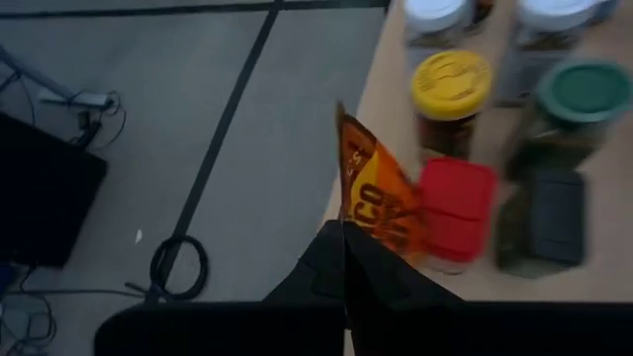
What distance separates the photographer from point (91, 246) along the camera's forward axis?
1.59m

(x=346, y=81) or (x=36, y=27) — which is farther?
(x=36, y=27)

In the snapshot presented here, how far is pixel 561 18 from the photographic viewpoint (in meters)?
0.20

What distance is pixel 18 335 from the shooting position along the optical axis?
151.7cm

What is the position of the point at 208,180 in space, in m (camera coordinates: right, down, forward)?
(-0.529, -0.005, 1.532)

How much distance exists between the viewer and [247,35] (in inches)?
72.34

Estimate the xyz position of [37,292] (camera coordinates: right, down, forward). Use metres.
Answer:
(-1.408, 0.554, 1.584)

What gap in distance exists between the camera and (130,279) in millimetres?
1453

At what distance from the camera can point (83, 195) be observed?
1.66m

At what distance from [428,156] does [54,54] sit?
10.145 ft

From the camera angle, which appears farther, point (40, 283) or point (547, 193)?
point (40, 283)

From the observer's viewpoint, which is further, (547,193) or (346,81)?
(346,81)

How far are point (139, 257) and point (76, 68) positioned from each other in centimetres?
162.0

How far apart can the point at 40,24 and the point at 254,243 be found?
285.2cm

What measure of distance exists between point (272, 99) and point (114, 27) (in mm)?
1574

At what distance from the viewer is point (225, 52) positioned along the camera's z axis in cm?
183.5

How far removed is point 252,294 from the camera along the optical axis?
1260 mm

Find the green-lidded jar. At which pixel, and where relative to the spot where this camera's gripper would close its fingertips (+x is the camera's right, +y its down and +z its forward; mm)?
[583, 94], offset (143, -70, 74)

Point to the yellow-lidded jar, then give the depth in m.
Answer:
(450, 88), 0.206 m
